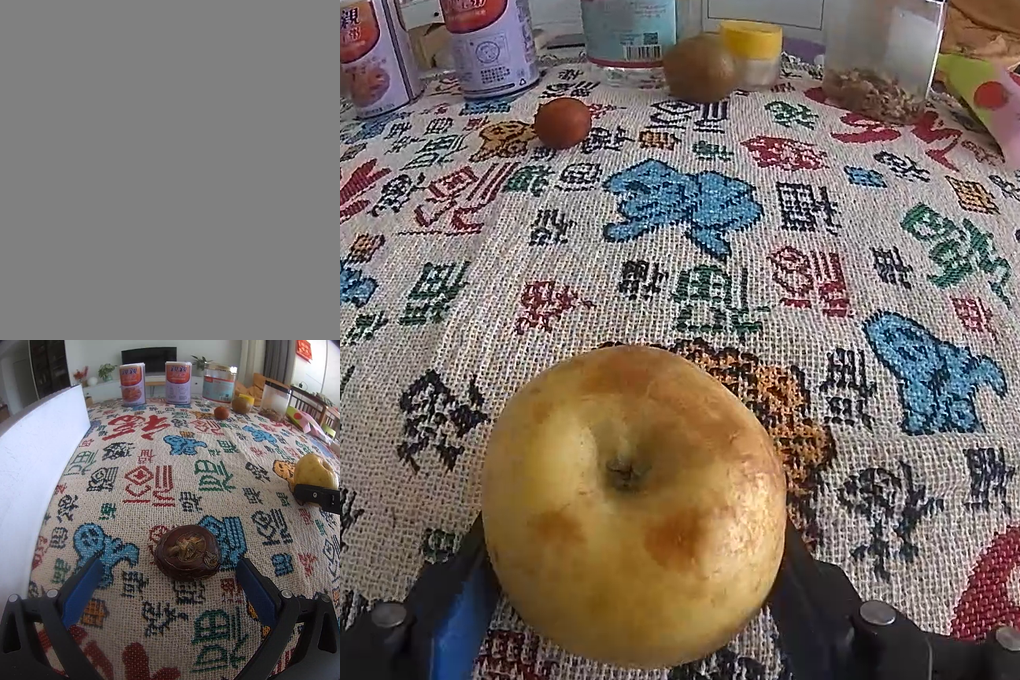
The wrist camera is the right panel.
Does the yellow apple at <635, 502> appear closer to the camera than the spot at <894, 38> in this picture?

yep

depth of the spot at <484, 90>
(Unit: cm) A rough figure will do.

31

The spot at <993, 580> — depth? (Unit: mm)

109

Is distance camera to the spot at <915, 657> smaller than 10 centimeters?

yep

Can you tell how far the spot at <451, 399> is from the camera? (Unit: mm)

144

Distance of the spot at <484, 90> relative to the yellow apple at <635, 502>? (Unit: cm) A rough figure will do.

34

